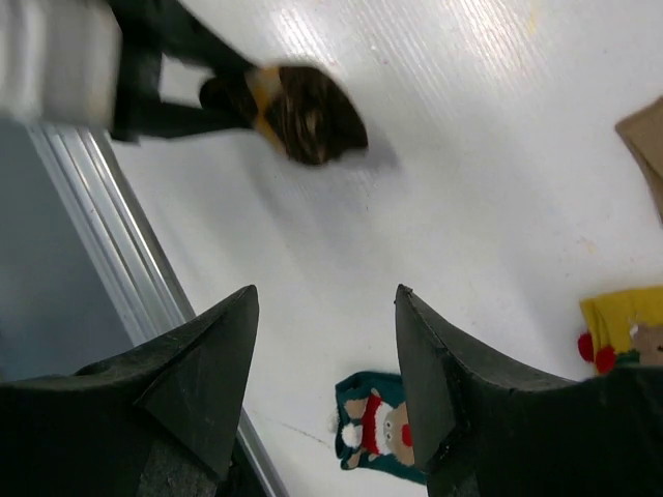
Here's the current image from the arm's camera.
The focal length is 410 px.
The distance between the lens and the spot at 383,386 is 324 mm.
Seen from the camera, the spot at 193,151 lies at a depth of 378 mm.
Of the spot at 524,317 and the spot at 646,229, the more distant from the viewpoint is the spot at 524,317.
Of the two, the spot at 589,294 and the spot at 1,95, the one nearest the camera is the spot at 1,95.
